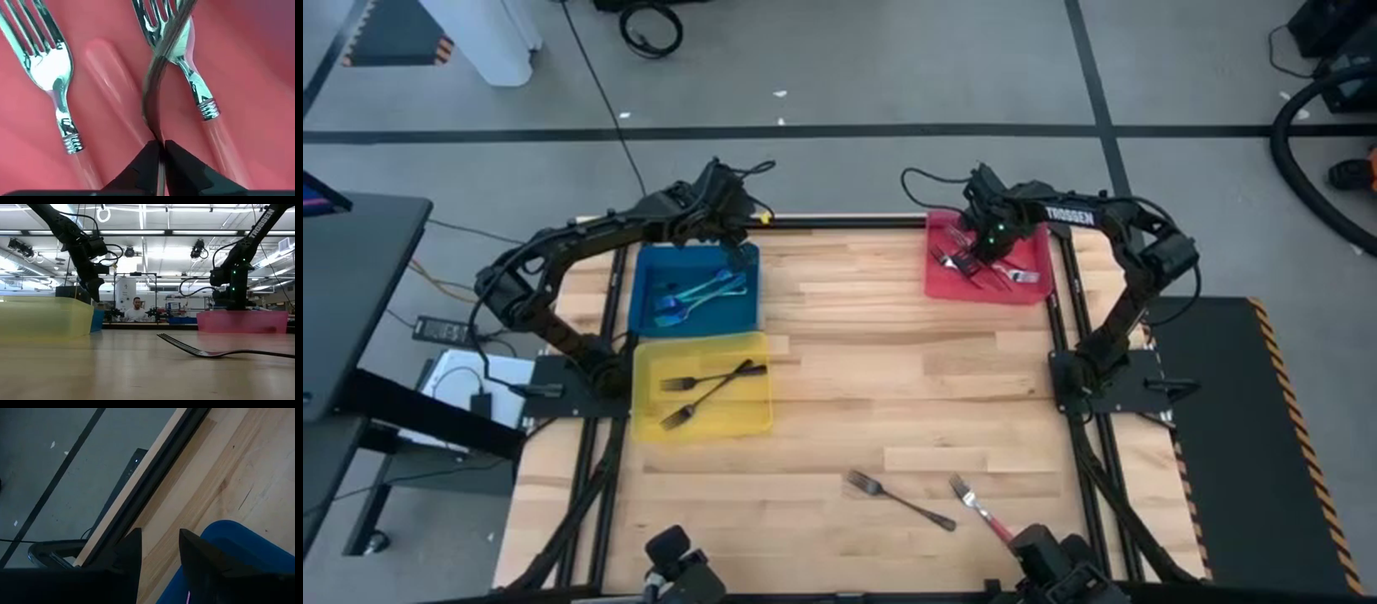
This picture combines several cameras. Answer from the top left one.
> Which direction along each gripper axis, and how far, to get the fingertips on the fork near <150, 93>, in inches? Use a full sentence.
The TCP reaches the fork near <150, 93> after a tool-frame translation of 0.3 in to the left, 1.1 in up and 0.4 in forward.
